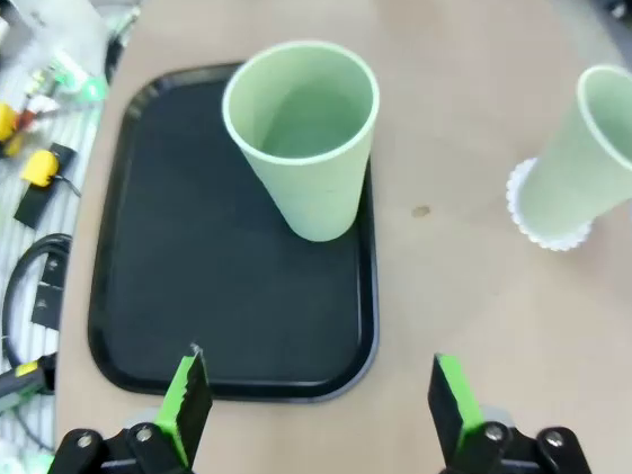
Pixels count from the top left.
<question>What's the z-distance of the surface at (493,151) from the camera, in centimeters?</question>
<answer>37.3 cm from the camera.</answer>
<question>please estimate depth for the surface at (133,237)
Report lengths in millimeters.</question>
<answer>I'd say 372 mm.</answer>
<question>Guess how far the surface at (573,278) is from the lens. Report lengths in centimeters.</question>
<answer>Roughly 32.6 cm.</answer>
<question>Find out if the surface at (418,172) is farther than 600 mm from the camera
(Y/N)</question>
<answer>N</answer>
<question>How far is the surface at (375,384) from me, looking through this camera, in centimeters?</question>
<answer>The surface at (375,384) sits about 31.4 cm away.</answer>
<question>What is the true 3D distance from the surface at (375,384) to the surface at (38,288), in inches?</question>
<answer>The distance is about 20.0 in.</answer>
